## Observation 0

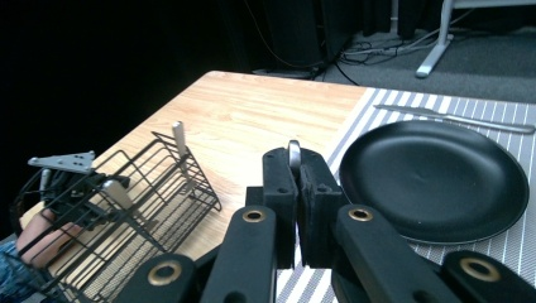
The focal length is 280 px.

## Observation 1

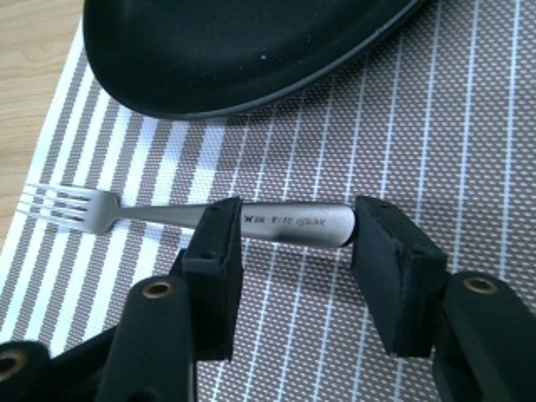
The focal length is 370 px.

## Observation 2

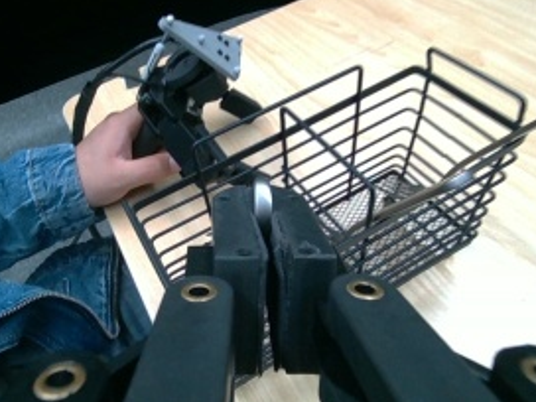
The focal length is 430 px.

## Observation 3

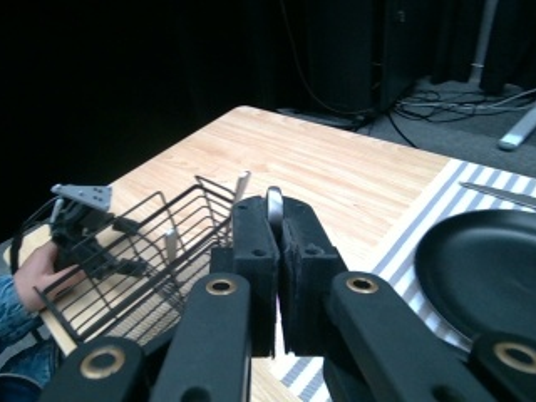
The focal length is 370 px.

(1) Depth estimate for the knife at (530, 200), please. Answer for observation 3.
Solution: Approx. 51.1 centimeters
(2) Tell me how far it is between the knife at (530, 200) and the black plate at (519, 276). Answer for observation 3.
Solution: Approx. 14.6 centimeters
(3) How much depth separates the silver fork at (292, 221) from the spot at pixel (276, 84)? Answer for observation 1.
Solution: Approx. 3.1 centimeters
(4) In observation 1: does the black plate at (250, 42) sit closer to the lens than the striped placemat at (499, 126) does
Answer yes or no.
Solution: No
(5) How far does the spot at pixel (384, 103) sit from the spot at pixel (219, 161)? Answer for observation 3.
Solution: Approx. 141.2 centimeters
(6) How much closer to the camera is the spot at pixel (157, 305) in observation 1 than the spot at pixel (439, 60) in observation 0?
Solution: 160.1 centimeters
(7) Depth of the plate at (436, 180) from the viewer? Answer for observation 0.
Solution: Approx. 36.5 centimeters
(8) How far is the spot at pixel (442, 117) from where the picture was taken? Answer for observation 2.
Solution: Approx. 42.9 centimeters
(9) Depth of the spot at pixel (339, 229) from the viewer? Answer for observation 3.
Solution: Approx. 51.8 centimeters
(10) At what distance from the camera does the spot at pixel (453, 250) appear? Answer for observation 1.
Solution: Approx. 11.6 centimeters
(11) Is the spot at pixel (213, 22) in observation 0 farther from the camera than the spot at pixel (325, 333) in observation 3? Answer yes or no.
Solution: Yes
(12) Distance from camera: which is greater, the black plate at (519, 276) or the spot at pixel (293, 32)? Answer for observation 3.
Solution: The spot at pixel (293, 32)
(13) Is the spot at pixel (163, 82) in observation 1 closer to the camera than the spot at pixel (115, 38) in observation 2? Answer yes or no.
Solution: Yes
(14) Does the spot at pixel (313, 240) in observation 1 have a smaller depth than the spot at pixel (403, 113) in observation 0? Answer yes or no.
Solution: Yes
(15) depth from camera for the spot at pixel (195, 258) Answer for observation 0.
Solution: Approx. 38.3 centimeters
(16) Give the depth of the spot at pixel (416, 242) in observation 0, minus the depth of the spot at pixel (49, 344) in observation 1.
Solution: 13.4 centimeters
